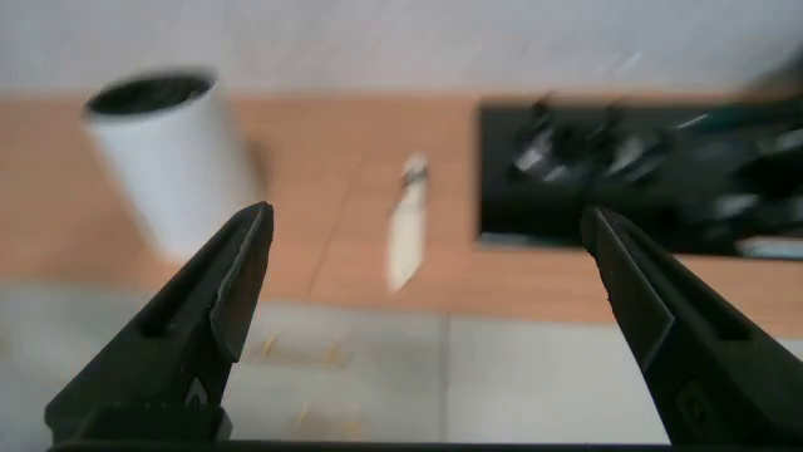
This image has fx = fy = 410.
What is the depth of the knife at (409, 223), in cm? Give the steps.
True span ≈ 4.7 cm
Edge pixels: (389, 221), (427, 225)
Apparent span = sqrt((427 - 389)^2 + (225 - 221)^2) = 38 px
Distance from the camera = focal length * true span / apparent span = 410 * 4.7 / 38 = 50.7 cm
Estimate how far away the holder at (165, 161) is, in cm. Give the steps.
True span ≈ 14.3 cm
Edge pixels: (123, 185), (233, 123)
Apparent span = sqrt((233 - 123)^2 + (185 - 123)^2) = 126 px
Distance from the camera = focal length * true span / apparent span = 410 * 14.3 / 126 = 46.5 cm
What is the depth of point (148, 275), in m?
0.50
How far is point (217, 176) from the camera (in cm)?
50.0
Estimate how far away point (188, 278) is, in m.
0.09
